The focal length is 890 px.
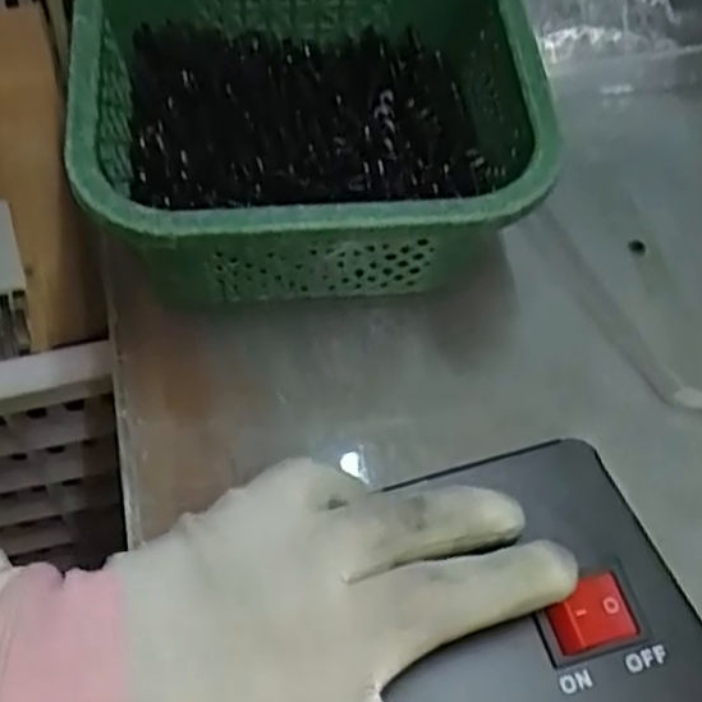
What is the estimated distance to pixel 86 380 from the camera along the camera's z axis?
43.3 centimetres

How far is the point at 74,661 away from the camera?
23.1 centimetres

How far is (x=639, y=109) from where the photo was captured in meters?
0.426

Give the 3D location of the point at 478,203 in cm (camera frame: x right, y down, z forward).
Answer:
(4.1, -4.7, 29.3)

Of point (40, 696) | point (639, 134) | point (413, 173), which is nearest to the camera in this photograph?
point (40, 696)

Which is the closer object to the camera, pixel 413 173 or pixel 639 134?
pixel 413 173

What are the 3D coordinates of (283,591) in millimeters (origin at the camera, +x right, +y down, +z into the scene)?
(-19, 66, 242)

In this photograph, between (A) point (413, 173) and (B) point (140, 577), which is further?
(A) point (413, 173)

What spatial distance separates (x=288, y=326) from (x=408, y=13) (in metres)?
0.145

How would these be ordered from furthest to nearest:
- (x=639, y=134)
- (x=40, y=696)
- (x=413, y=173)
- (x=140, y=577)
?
(x=639, y=134) → (x=413, y=173) → (x=140, y=577) → (x=40, y=696)

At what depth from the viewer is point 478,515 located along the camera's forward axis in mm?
263

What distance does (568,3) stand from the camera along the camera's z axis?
16.68 inches

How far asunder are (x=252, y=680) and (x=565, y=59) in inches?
12.96

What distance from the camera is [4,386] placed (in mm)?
420

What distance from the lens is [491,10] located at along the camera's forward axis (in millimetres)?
359

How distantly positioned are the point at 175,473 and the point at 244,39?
19.5 centimetres

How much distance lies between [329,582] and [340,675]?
26mm

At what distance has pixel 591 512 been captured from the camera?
0.283 metres

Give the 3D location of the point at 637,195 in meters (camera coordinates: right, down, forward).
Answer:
(0.123, -0.067, 0.395)

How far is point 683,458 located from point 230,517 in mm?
178

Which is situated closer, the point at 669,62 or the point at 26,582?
the point at 26,582

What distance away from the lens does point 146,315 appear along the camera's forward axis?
37.0 centimetres

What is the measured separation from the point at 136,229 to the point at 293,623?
134 millimetres
